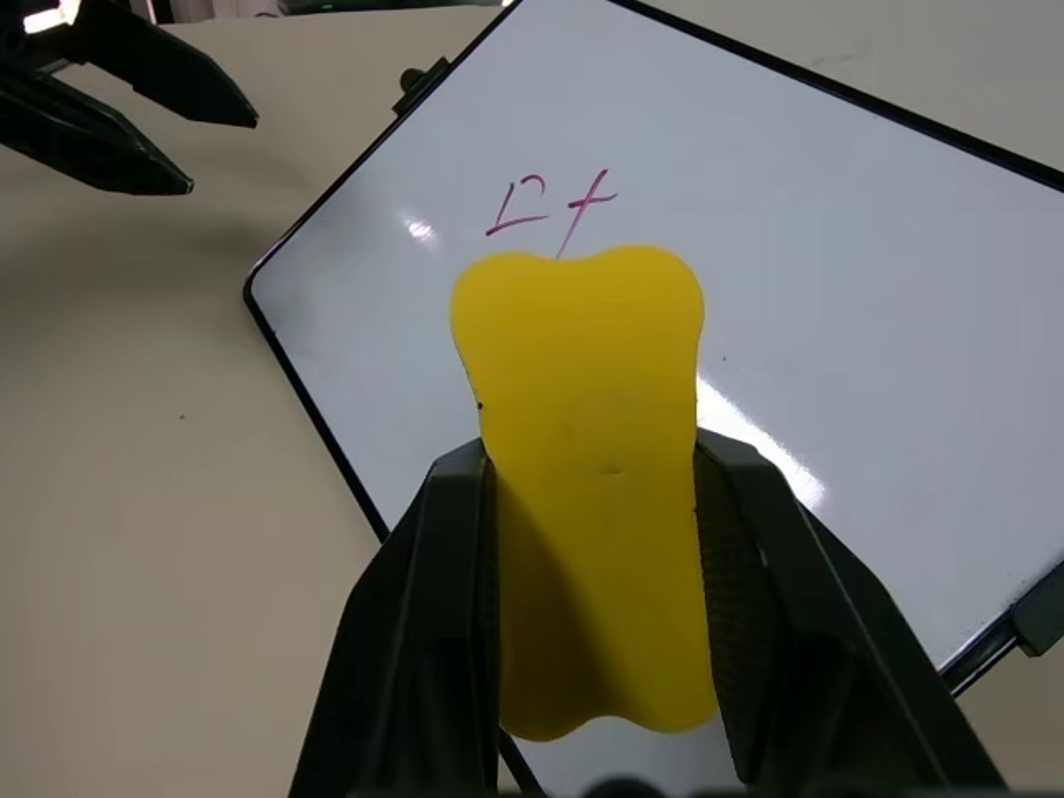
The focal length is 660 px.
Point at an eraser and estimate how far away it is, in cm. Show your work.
Pixel: (586, 516)
Edges: (574, 259), (600, 717)
Span in the image = sqrt((600 - 574)^2 + (717 - 259)^2) = 459 px
Physical span: about 6.2 cm
Depth = focal length * physical span / span in the image = 660 * 6.2 / 459 = 8.9 cm
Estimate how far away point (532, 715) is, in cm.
8.7
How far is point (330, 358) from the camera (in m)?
0.25
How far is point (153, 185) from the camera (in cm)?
22.6
